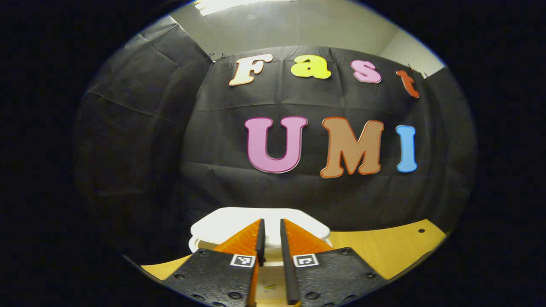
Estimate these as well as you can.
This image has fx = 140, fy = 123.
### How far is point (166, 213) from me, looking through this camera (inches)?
19.9 inches.

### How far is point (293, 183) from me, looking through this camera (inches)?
24.4 inches.

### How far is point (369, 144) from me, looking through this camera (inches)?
20.3 inches.

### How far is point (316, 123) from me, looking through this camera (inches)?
23.2 inches.

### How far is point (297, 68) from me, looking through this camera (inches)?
24.7 inches.

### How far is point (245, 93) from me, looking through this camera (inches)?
27.3 inches.

